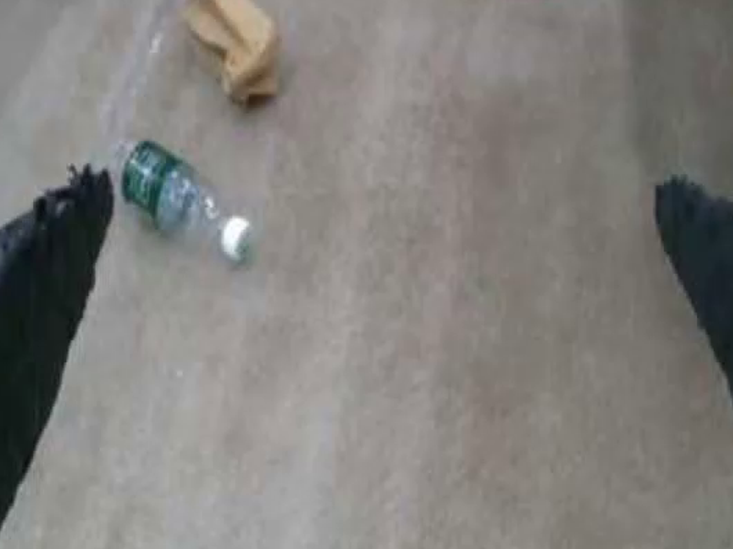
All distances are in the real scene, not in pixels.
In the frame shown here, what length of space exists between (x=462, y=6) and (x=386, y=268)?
1.067ft

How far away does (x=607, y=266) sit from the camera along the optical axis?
65.6 cm

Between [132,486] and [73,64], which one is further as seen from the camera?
[73,64]

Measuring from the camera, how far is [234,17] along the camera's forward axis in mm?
792

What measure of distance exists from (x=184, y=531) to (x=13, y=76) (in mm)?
590

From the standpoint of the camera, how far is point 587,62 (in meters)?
0.783

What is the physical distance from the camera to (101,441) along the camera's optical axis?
62.6 centimetres

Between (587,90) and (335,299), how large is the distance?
34.2 cm

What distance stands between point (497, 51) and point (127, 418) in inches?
20.41

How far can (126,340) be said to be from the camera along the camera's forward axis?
675 mm

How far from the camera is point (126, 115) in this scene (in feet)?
2.723

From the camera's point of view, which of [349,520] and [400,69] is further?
[400,69]

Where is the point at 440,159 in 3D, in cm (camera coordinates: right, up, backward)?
(8.0, 9.5, -73.9)

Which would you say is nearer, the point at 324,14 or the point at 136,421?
the point at 136,421

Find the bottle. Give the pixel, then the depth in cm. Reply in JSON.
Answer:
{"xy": [181, 198], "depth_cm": 70.1}

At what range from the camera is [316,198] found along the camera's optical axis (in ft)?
2.408

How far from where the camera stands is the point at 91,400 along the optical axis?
0.647 m

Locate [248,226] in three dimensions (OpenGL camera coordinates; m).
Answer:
(-0.122, 0.038, -0.683)
